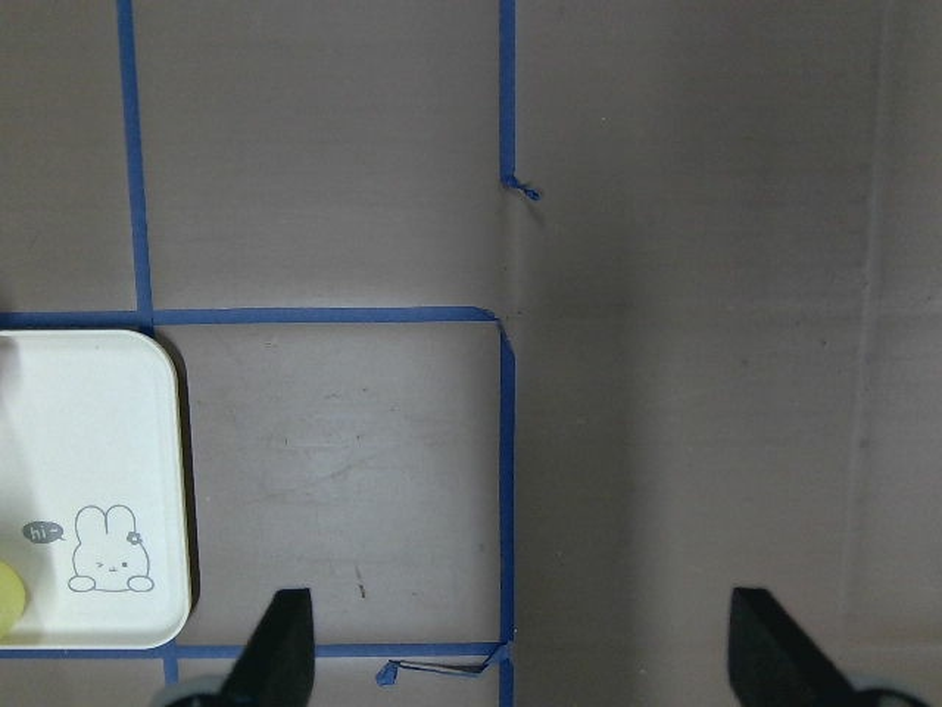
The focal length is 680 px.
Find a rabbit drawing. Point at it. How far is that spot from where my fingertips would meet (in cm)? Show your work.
Where the fingertips would meet: pixel (527, 601), depth ≈ 16.0 cm
Rabbit drawing: pixel (111, 560), depth ≈ 47.7 cm
Ahead = object depth - fingertip depth = 47.7 - 16.0 = 31.7 cm
Right of the fingertips ≈ -26.7 cm
Down from the fingertips ≈ 8.5 cm
Total distance = sqrt(ahead^2 + right^2 + down^2) = sqrt(31.7^2 + (-26.7)^2 + 8.5^2) = 42.3 cm
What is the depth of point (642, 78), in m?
0.436
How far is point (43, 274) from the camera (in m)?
0.451
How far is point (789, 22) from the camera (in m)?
0.432
